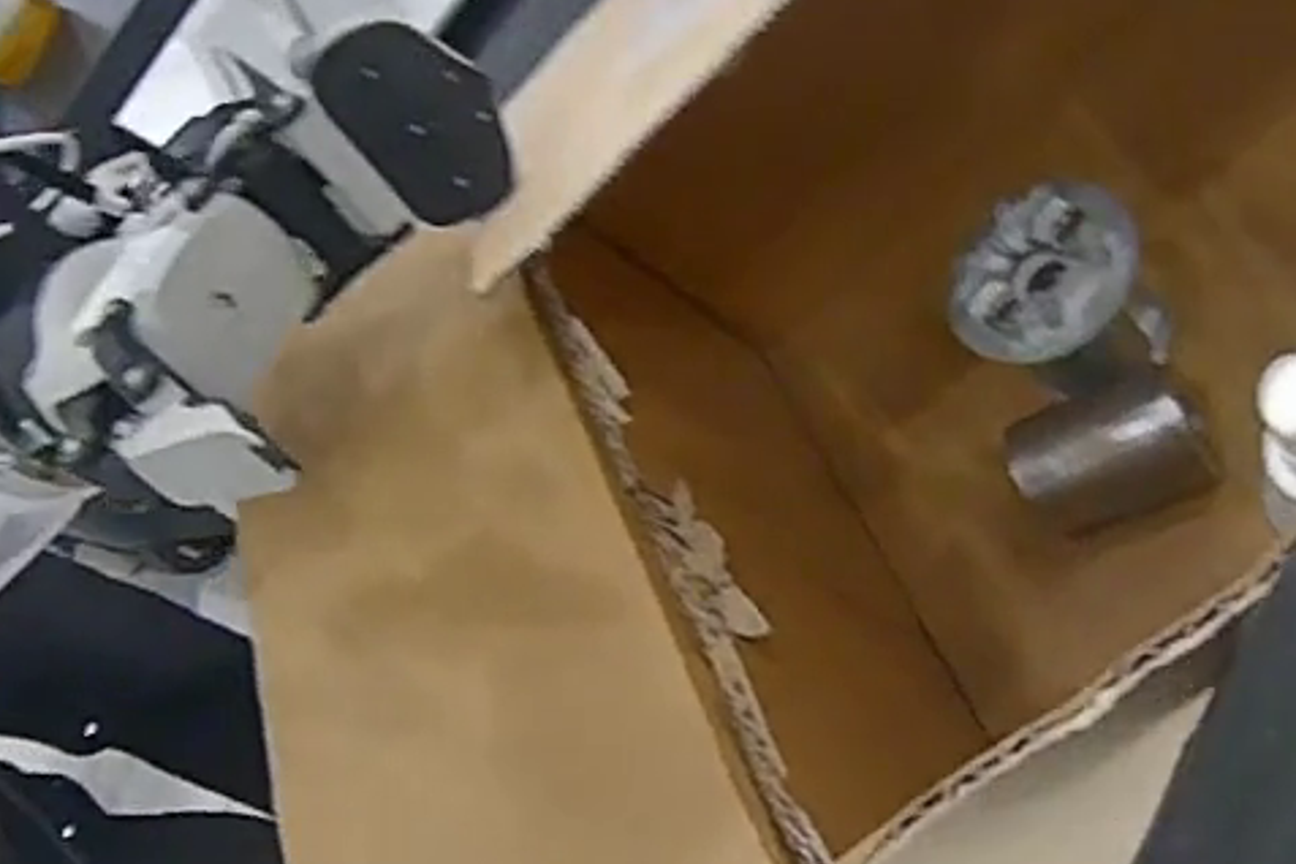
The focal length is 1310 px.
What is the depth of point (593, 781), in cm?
29.8
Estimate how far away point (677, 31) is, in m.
0.336
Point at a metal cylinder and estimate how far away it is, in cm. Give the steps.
Position in the image: (1137, 449)
Opposite edges: (1015, 485), (1205, 421)
Span in pixels = √((1205 - 1015)² + (485 - 421)²) = 200 px
Physical span ≈ 5.7 cm
Depth = focal length × physical span / span in pixels = 1310 × 5.7 / 200 = 37.3 cm
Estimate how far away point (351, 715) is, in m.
0.347
